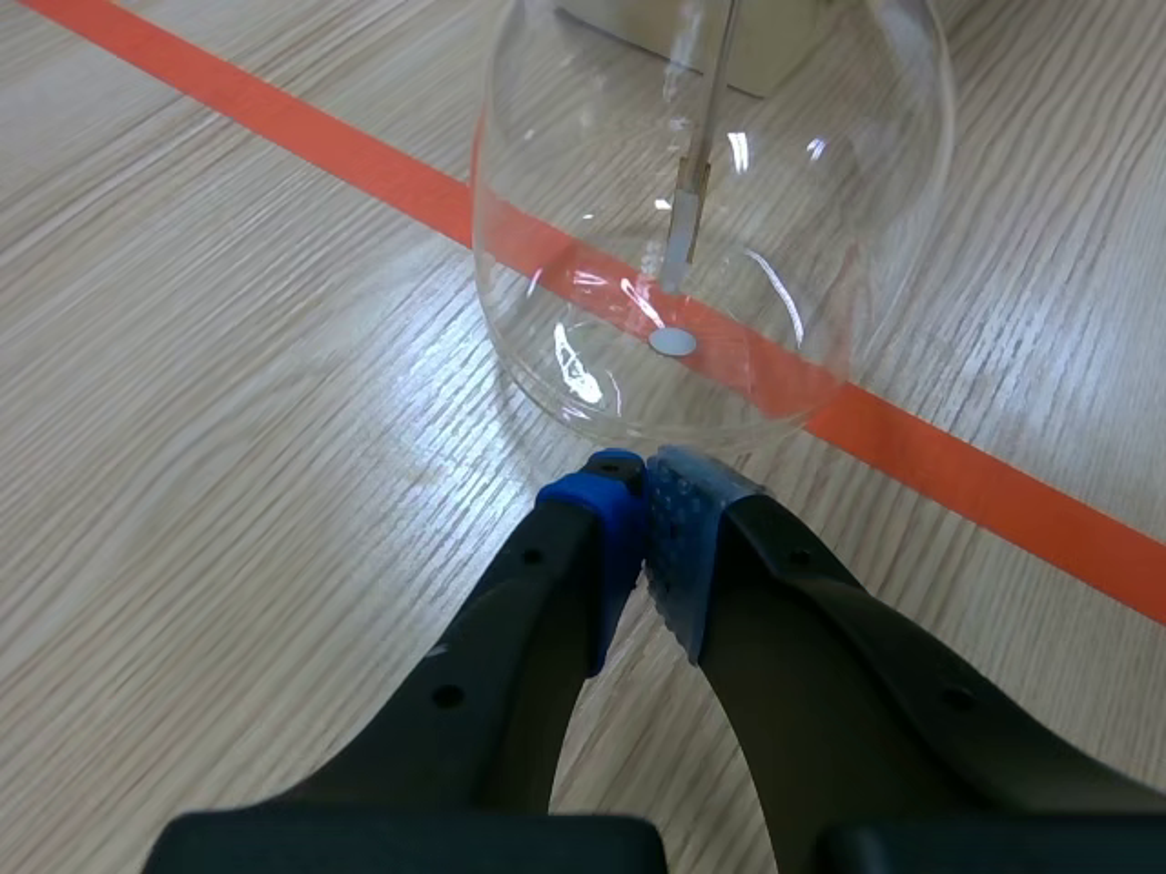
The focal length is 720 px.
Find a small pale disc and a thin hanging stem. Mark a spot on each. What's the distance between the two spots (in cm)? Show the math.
Small pale disc: at (676, 341), depth: about 18.8 cm
Thin hanging stem: at (691, 181), depth: about 21.8 cm
Gap in the image plane: about 5.4 cm
Depth gap = 21.8 - 18.8 = 3.0 cm
Straight-line distance = sqrt(gap in the image plane^2 + depth gap^2) = sqrt(5.4^2 + 3.0^2) = 6.2 cm
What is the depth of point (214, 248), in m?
0.200
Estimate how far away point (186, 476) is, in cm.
16.6
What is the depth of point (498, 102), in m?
0.232
